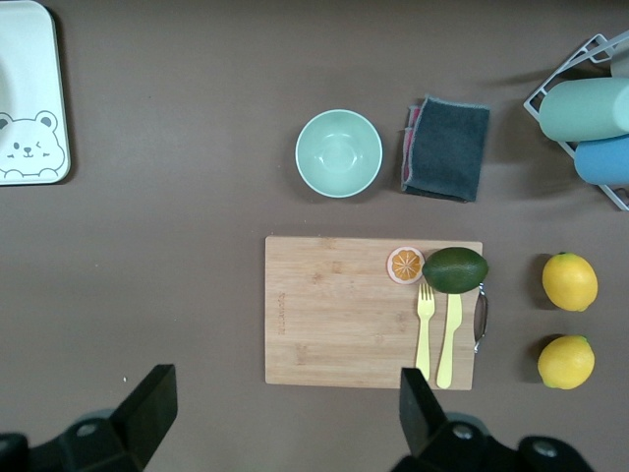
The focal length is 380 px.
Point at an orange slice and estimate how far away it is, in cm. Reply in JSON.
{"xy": [405, 263], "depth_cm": 57.5}
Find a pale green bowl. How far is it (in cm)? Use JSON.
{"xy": [339, 145], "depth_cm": 56.3}
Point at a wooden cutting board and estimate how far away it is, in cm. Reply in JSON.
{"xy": [341, 324], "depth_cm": 59.5}
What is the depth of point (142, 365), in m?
0.630
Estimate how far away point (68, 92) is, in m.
0.585
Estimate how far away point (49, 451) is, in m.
0.103
